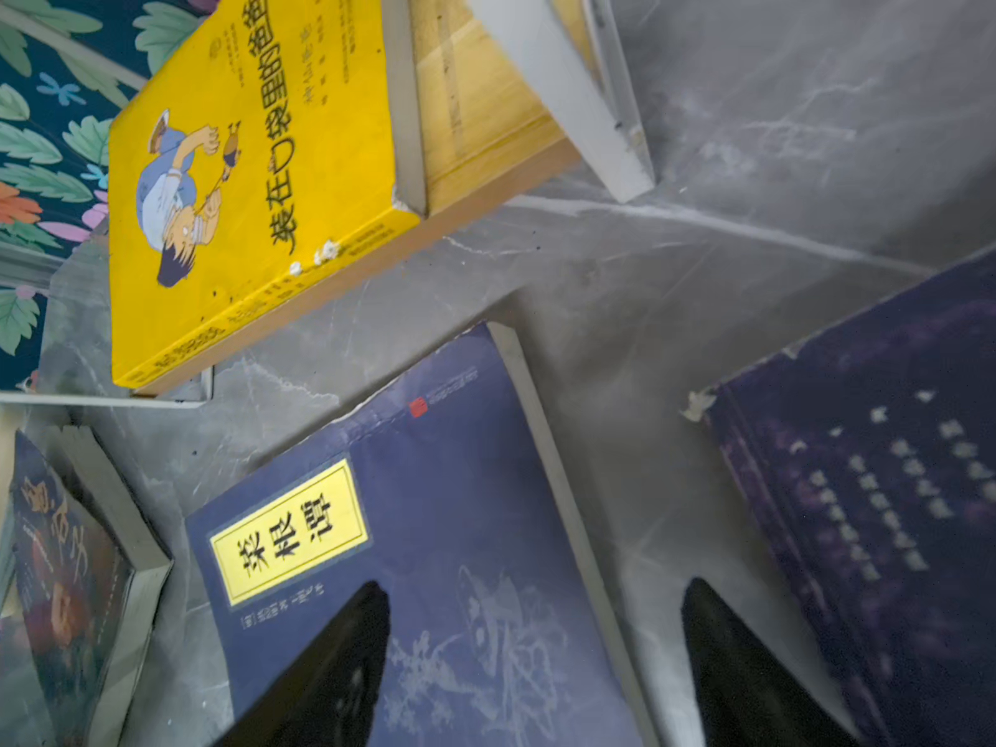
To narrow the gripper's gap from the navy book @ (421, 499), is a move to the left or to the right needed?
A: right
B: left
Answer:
B
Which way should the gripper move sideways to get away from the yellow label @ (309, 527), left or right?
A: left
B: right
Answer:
B
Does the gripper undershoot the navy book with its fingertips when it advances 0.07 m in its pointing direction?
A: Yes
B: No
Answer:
B
